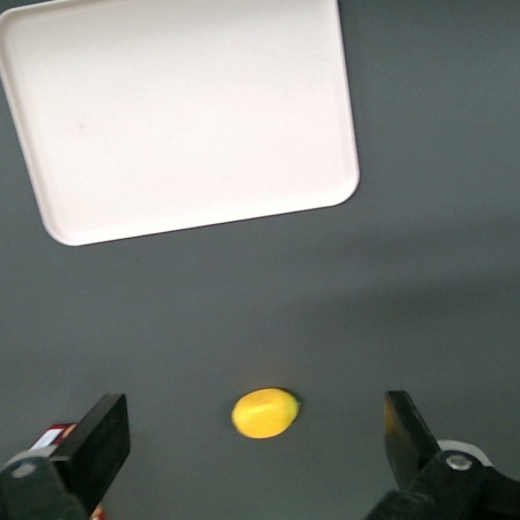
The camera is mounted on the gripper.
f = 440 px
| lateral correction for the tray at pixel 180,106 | left |
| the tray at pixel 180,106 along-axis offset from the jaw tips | 37.0 centimeters |
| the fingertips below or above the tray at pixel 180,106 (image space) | below |
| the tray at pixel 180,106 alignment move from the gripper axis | left by 10.6 centimeters and up by 16.0 centimeters |
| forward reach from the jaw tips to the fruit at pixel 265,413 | 35.8 centimeters |
